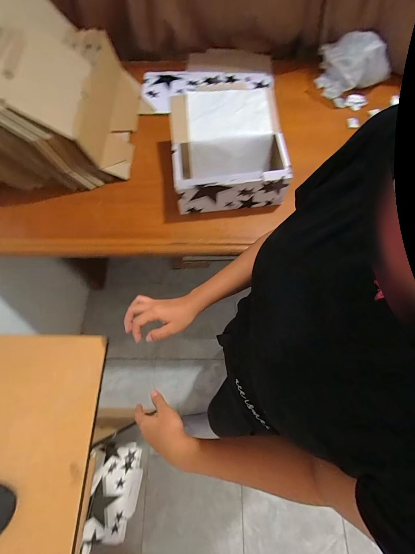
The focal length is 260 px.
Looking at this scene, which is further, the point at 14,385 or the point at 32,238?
the point at 32,238

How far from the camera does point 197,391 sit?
124.5cm

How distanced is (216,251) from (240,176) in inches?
7.53

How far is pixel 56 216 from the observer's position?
0.69 metres

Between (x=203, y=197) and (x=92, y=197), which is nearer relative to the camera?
(x=203, y=197)

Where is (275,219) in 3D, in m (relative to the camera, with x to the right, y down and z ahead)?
(0.181, -0.153, 0.683)

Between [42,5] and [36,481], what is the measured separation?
119.4cm

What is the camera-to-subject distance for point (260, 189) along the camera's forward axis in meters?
0.65

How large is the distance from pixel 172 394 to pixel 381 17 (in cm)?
159.2

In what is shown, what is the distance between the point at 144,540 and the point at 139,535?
2.7 cm

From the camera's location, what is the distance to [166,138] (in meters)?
0.83

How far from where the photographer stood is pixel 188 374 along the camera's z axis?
126.6 centimetres

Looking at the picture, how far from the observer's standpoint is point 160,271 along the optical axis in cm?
146.5

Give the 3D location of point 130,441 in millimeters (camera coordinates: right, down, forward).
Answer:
(-291, 620, 973)

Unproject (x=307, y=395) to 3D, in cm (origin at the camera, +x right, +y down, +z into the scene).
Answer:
(16.5, 19.6, 42.7)

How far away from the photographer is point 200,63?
0.98m

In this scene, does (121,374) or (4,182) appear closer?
(4,182)

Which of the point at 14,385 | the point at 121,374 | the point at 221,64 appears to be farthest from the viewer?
the point at 121,374

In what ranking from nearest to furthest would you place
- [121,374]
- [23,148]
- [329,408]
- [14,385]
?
[329,408]
[14,385]
[23,148]
[121,374]

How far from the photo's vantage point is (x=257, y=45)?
103.7cm

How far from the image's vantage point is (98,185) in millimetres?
744

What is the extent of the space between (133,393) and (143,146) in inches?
41.42

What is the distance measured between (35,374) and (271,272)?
0.55 m
